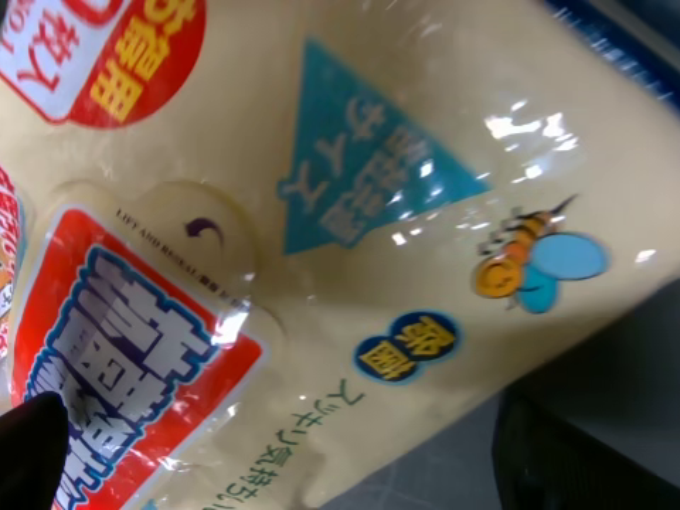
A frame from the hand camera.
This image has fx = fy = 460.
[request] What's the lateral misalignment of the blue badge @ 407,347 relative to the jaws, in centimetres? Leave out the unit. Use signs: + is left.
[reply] -2.4
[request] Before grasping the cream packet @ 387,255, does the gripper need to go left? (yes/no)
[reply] No.
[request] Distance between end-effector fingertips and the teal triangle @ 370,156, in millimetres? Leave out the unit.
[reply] 58
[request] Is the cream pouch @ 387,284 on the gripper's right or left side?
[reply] right
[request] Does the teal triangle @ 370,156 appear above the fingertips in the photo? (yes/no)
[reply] Yes.
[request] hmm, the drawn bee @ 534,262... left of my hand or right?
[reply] right
